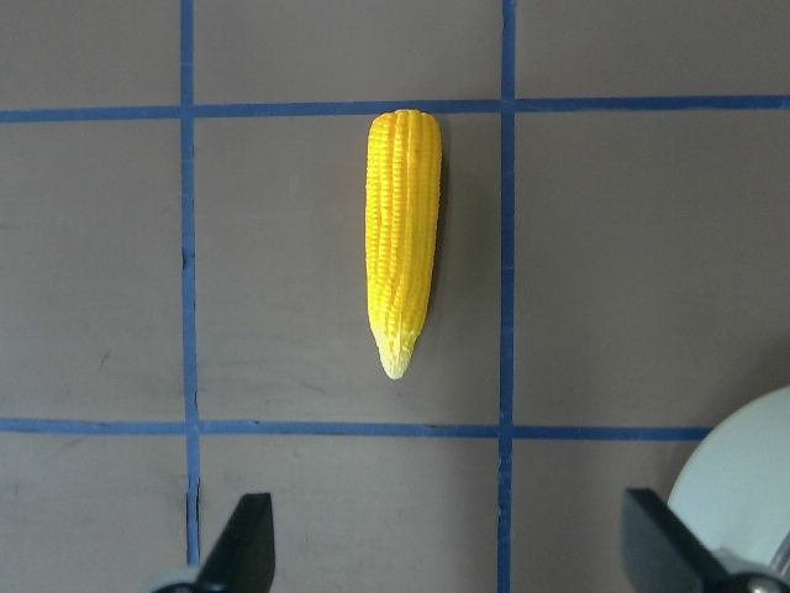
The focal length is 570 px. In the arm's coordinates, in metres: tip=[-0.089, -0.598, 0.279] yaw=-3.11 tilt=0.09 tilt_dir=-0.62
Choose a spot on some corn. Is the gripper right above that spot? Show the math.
Corn: pixel (404, 138)
Going straight down, the gripper lands at: (441, 356)
Gap right in the picture ≈ -0.023 m
Gap up in the picture ≈ 0.154 m
Picture right, in the arm's axes = (cos(yaw), sin(yaw)) = (cos(-3.11), sin(-3.11)) = (-1.000, -0.032)
Picture up, in the arm's axes = (-sin(yaw), cos(yaw)) = (0.032, -1.000)
Move = gap right × picture right + gap up × picture up = -0.023 × (-1.000, -0.032) + 0.154 × (0.032, -1.000) = (0.028, -0.153) m
Goal = tip + move = (-0.089, -0.598) + (0.028, -0.153) = (-0.061, -0.751) m
Distance to move = √(0.028² + (-0.153)²) = 0.156 m
Lined up (within 0.02 m)? 0.156 ≥ 0.02, so no
